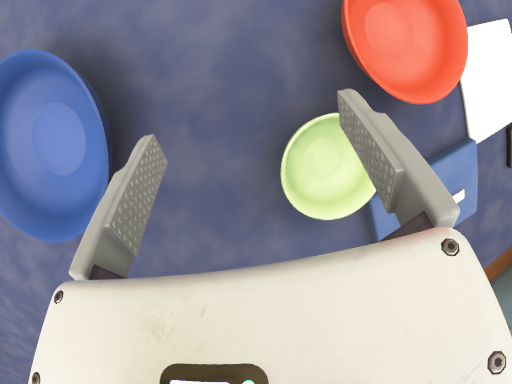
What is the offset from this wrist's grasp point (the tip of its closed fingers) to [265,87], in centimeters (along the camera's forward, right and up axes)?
(5.0, 1.3, 4.5)

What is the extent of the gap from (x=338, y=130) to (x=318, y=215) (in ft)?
0.23

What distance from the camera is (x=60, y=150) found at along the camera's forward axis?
18.7cm

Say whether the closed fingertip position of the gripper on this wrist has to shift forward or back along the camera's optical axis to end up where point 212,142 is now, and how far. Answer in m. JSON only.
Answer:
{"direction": "forward", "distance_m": 0.065}

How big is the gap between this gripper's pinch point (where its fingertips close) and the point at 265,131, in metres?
0.07

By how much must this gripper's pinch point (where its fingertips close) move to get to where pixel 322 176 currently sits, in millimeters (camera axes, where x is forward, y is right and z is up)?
(77, 63, -23)

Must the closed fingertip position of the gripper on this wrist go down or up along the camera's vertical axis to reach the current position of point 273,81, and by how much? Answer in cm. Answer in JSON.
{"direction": "up", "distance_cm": 5.0}

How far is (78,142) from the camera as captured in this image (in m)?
0.19

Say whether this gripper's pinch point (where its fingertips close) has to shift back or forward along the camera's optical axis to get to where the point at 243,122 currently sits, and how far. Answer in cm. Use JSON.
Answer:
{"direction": "forward", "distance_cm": 6.0}

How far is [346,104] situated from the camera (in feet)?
0.38

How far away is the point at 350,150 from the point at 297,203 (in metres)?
0.07

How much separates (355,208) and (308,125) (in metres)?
0.08

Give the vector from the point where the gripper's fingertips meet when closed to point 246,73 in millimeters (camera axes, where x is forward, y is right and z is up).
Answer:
(45, -2, 55)

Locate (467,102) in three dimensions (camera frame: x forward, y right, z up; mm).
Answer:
(200, 222, 94)

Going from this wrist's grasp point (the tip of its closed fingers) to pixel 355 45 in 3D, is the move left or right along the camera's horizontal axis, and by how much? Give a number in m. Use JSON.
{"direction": "right", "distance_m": 0.070}

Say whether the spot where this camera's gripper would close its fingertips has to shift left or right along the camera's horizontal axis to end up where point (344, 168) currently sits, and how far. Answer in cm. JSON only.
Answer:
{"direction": "right", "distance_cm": 8.2}

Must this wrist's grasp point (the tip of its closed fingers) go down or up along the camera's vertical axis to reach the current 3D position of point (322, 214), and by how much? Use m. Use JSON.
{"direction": "down", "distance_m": 0.054}

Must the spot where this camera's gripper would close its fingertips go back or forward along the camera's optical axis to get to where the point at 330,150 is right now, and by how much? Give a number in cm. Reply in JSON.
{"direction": "forward", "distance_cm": 6.8}

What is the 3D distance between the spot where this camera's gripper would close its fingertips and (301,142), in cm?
7.3

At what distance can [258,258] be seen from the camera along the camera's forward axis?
257 millimetres
